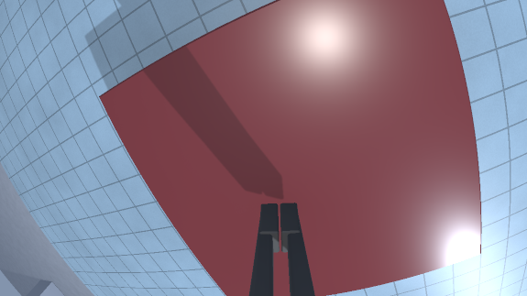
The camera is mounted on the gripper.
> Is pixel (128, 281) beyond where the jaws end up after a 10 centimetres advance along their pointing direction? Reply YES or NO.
NO
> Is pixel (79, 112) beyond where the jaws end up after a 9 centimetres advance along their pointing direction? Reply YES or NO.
NO
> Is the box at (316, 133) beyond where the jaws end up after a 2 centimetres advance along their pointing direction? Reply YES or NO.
NO
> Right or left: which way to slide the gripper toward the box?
right
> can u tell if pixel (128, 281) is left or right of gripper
left
